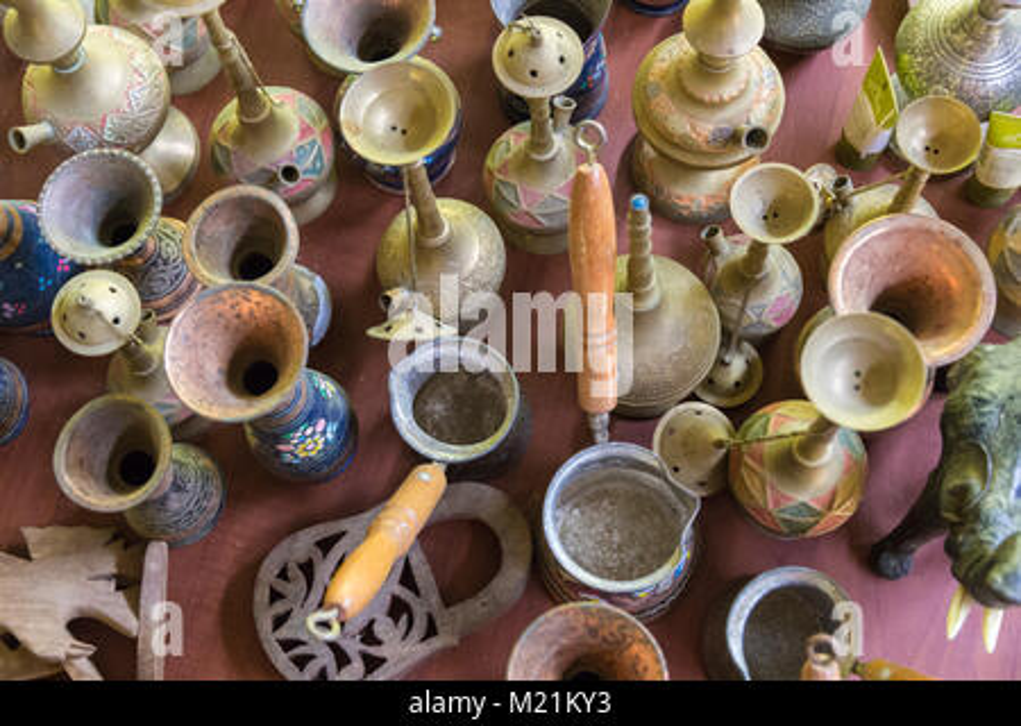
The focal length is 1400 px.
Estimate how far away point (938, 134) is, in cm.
79.7
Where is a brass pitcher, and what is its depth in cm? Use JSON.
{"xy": [538, 139], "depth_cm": 84.7}
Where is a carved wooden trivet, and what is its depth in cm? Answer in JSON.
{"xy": [393, 606], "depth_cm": 83.6}
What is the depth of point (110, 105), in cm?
85.1
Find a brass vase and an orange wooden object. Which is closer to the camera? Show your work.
Brass vase: at (429, 221), depth ≈ 83.9 cm
Orange wooden object: at (595, 284), depth ≈ 71.8 cm
Depths: 71.8 < 83.9
Answer: orange wooden object
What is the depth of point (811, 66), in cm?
95.8
